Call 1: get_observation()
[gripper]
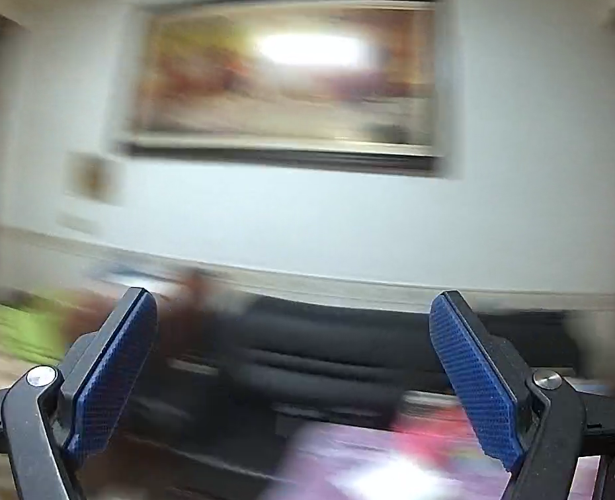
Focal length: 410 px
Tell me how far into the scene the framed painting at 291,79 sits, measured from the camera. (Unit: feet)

Around 6.7 ft.

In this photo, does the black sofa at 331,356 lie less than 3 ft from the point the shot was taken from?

No.

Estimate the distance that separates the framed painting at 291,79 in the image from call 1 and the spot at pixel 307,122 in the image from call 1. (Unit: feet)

Around 0.9 ft.

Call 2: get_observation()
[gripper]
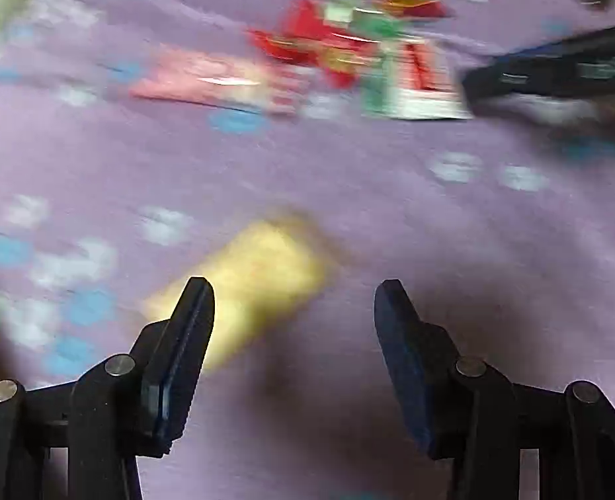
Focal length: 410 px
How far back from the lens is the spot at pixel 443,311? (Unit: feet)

Around 0.5 ft.

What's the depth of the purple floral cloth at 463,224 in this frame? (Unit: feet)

Around 0.6 ft.

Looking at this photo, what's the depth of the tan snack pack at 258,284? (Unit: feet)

Around 0.6 ft.

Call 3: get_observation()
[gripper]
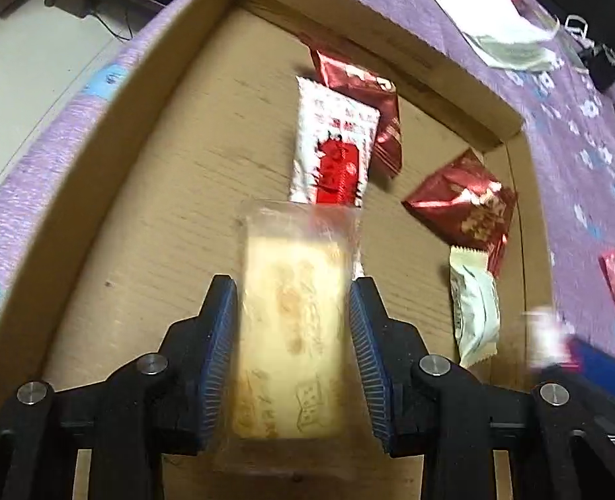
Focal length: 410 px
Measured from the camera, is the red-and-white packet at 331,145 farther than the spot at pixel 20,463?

Yes.

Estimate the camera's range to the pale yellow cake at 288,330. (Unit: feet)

Around 0.4 ft.

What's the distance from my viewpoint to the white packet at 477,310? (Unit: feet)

Around 0.6 ft.

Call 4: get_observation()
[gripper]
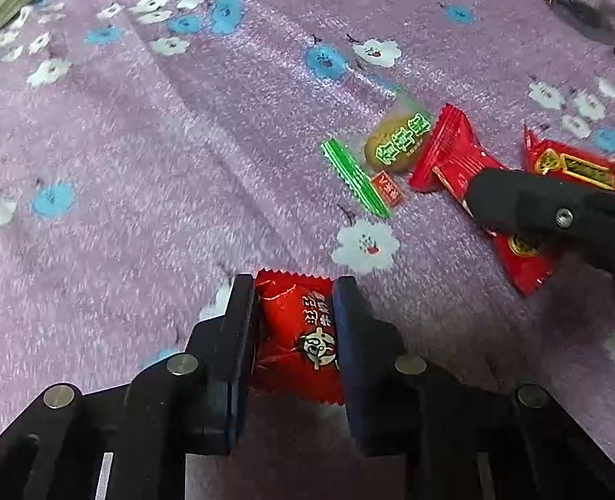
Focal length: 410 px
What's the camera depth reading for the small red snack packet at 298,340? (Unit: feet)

Around 0.4 ft.

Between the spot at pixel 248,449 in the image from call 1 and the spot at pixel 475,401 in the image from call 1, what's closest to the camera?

The spot at pixel 475,401 in the image from call 1.

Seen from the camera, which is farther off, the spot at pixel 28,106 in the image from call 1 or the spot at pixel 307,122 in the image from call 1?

The spot at pixel 28,106 in the image from call 1.

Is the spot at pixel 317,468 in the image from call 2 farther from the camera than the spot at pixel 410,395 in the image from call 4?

Yes.

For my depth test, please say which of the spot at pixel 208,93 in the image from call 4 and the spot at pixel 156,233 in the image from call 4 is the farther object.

The spot at pixel 208,93 in the image from call 4.

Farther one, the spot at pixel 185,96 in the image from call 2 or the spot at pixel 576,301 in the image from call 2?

The spot at pixel 185,96 in the image from call 2.

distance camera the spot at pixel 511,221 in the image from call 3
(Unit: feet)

Around 0.7 ft.

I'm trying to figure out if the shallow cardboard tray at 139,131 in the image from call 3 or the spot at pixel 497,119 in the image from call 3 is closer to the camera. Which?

The shallow cardboard tray at 139,131 in the image from call 3.

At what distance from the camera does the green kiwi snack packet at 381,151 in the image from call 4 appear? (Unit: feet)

Around 0.5 ft.

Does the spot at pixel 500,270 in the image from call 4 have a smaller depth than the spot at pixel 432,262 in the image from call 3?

Yes.

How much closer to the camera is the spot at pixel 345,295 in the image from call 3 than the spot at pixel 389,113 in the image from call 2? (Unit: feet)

0.3 ft.

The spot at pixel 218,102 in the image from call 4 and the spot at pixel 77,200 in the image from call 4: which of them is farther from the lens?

The spot at pixel 218,102 in the image from call 4.

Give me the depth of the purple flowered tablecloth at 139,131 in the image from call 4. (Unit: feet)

Around 0.5 ft.

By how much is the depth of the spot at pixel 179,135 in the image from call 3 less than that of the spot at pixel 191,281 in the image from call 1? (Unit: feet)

5.8 ft.

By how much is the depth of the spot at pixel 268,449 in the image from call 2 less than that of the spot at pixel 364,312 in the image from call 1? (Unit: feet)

6.1 ft.

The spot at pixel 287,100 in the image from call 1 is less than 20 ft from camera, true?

Yes.

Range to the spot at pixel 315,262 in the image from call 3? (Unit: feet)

Around 0.4 ft.

